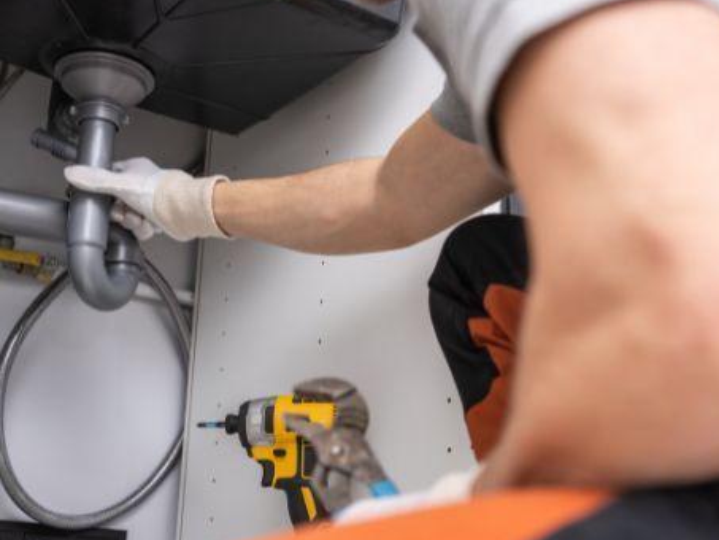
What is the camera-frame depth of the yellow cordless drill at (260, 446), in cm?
123.4
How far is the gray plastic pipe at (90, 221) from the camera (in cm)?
132.0
